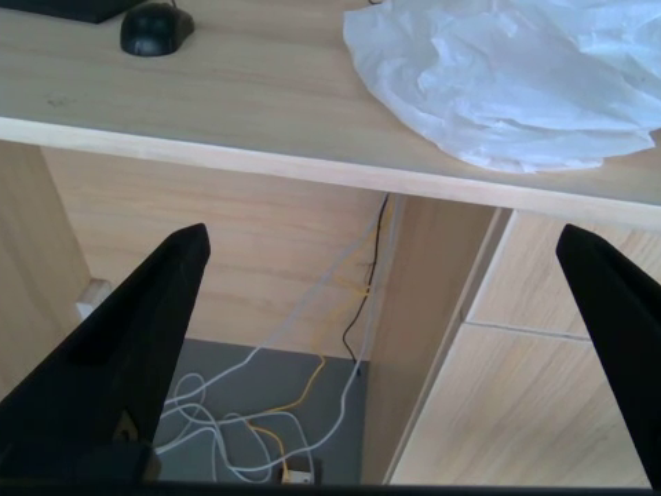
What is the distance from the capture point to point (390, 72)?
31.8 cm

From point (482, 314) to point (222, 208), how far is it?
678 mm

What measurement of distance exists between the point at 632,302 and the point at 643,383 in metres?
0.017

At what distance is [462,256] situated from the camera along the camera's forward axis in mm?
412

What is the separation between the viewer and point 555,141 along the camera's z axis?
283 millimetres

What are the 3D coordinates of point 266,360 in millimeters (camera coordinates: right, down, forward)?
(-167, 299, 1213)

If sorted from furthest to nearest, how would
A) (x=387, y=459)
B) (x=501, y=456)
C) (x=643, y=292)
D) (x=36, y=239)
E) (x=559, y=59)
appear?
(x=36, y=239) > (x=387, y=459) > (x=501, y=456) > (x=559, y=59) > (x=643, y=292)

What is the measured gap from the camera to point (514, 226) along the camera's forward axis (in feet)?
0.999

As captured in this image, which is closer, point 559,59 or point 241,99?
point 559,59

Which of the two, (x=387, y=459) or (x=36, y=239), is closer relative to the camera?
(x=387, y=459)

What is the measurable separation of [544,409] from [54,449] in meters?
0.503

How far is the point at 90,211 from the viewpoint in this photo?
0.988 metres

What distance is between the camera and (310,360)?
1212 mm

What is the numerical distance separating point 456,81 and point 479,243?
5.24 inches

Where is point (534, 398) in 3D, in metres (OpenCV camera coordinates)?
(0.211, 0.156, 0.453)

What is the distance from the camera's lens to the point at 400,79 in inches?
12.32

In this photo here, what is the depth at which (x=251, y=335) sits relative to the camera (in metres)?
1.228

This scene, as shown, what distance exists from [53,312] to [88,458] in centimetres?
111.7

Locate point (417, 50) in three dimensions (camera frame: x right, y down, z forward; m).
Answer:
(0.060, -0.133, 0.304)

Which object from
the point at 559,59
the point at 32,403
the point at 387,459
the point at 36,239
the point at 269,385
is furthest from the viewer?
the point at 269,385

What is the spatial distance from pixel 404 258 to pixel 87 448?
2.354 feet

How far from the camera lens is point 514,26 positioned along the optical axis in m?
0.264

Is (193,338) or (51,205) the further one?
(193,338)
